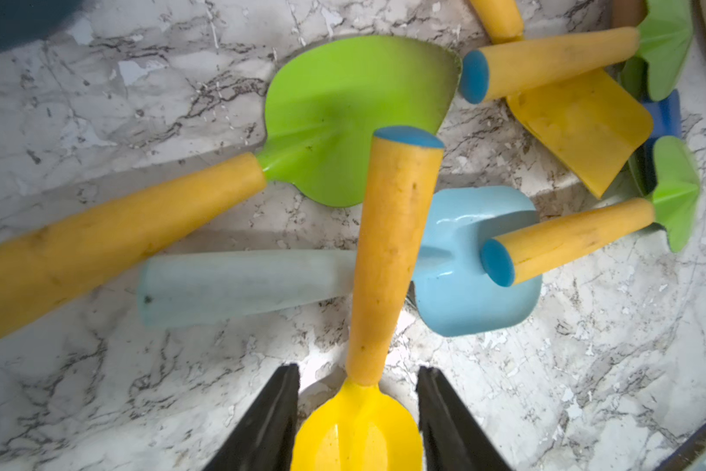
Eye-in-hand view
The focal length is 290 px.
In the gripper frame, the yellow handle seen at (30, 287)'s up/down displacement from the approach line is 3 centimetres up.
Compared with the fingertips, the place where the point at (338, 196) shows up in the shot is higher.
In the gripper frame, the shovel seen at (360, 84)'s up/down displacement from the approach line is 8 centimetres up.
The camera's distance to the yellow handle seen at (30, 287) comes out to 9 centimetres.
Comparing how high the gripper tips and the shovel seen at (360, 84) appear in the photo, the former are lower.
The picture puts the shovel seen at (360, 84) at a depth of 15 centimetres.
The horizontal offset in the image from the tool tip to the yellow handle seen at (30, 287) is 10 centimetres to the left.
